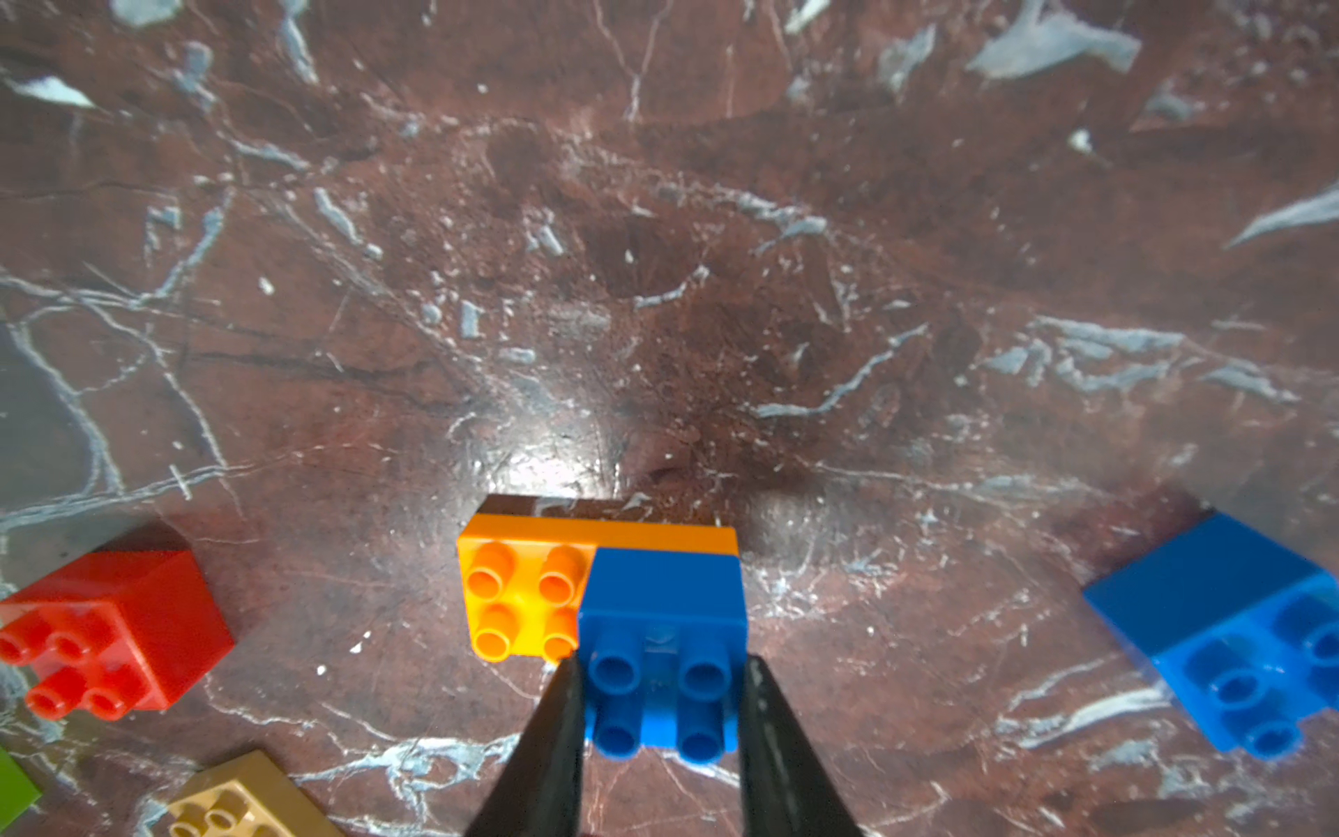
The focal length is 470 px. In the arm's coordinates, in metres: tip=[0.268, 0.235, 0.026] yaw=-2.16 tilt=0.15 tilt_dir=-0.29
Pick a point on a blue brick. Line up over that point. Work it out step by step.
Blue brick: at (662, 616)
Where the gripper would land: (661, 679)
Error right in the picture ≈ 0.000 m
Error up in the picture ≈ 0.019 m
Picture right, in the arm's axes = (cos(yaw), sin(yaw)) = (cos(-2.16), sin(-2.16)) = (-0.556, -0.831)
Picture up, in the arm's axes = (-sin(yaw), cos(yaw)) = (0.831, -0.556)
Move = error right × picture right + error up × picture up = 0.000 × (-0.556, -0.831) + 0.019 × (0.831, -0.556) = (0.016, -0.011) m
New position = tip + move = (0.268, 0.235) + (0.016, -0.011) = (0.284, 0.224) m
Length of the move = √(0.016² + (-0.011)²) = 0.019 m
Lined up before moving (within 0.02 m)? 0.019 < 0.02, so yes
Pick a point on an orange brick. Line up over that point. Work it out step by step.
Orange brick: at (518, 600)
Where the gripper would land: (661, 679)
Error right in the picture ≈ -0.034 m
Error up in the picture ≈ 0.005 m
Picture right, in the arm's axes = (cos(yaw), sin(yaw)) = (cos(-2.16), sin(-2.16)) = (-0.556, -0.831)
Picture up, in the arm's axes = (-sin(yaw), cos(yaw)) = (0.831, -0.556)
Move = error right × picture right + error up × picture up = -0.034 × (-0.556, -0.831) + 0.005 × (0.831, -0.556) = (0.023, 0.025) m
New position = tip + move = (0.268, 0.235) + (0.023, 0.025) = (0.291, 0.260) m
Length of the move = √(0.023² + 0.025²) = 0.034 m
Lined up before moving (within 0.02 m)? 0.034 ≥ 0.02, so no
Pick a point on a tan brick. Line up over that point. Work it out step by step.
Tan brick: at (238, 801)
Where the gripper would land: (661, 679)
Error right in the picture ≈ -0.131 m
Error up in the picture ≈ -0.074 m
Picture right, in the arm's axes = (cos(yaw), sin(yaw)) = (cos(-2.16), sin(-2.16)) = (-0.556, -0.831)
Picture up, in the arm's axes = (-sin(yaw), cos(yaw)) = (0.831, -0.556)
Move = error right × picture right + error up × picture up = -0.131 × (-0.556, -0.831) + (-0.074) × (0.831, -0.556) = (0.011, 0.150) m
New position = tip + move = (0.268, 0.235) + (0.011, 0.150) = (0.279, 0.385) m
Length of the move = √(0.011² + 0.150²) = 0.150 m
Lined up before moving (within 0.02 m)? 0.150 ≥ 0.02, so no
